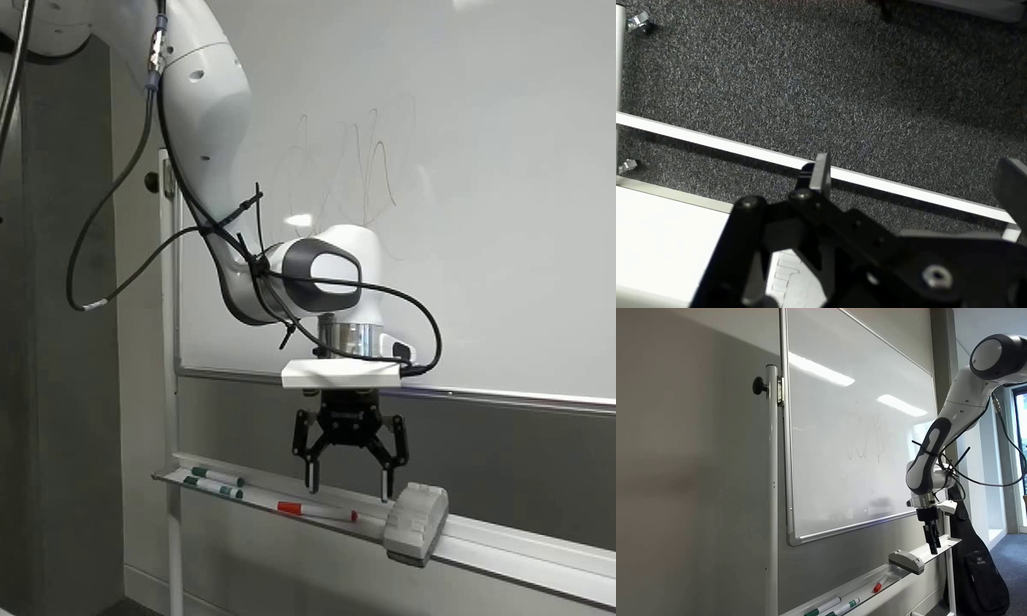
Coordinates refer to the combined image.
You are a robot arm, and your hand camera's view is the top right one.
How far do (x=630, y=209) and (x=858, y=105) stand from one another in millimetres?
691

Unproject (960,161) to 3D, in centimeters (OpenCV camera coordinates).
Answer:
(42.6, 2.2, 92.8)

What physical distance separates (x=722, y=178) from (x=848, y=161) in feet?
1.366

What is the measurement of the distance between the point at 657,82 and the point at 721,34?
250 millimetres

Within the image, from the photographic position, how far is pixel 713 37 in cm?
91.8

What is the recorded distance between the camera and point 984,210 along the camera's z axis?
2.458 feet

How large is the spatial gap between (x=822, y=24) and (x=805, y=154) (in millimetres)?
382

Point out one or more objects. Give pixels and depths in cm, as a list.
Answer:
- white stand crossbar (739,147): 78.4 cm

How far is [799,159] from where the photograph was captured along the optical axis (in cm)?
77.1

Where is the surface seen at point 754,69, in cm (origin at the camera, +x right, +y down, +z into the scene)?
(-19.4, -24.8, 93.2)

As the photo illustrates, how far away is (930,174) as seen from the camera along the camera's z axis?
0.950 m

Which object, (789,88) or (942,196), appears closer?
(942,196)

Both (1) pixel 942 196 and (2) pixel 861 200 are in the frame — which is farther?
(2) pixel 861 200

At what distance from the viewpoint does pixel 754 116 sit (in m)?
0.975

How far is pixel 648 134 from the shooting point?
1.030 m

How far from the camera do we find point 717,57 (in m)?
0.935

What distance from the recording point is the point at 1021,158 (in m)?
0.909
